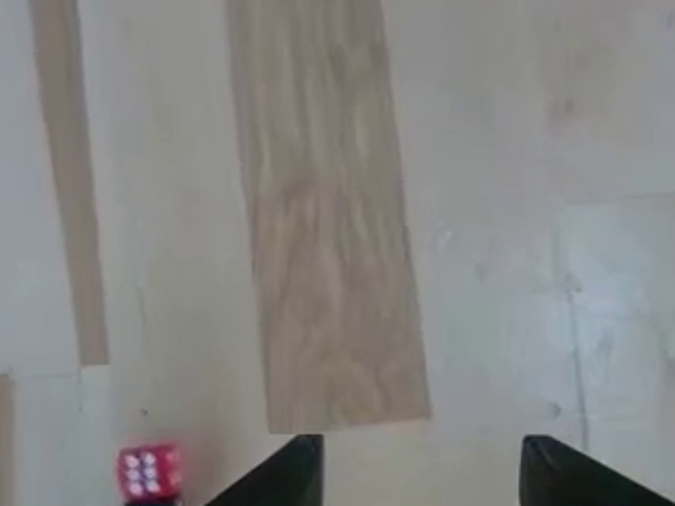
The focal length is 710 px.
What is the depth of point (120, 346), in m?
0.205
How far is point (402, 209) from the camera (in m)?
0.206
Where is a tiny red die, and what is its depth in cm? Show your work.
Position in the image: (150, 461)
Edge pixels: (118, 472), (179, 472)
Size in pixels = 179 - 118 = 61 px
Real size ~ 1.6 cm
Distance from the camera = focal length * real size / size in pixels = 710 * 1.6 / 61 = 18.6 cm
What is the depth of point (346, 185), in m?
0.207
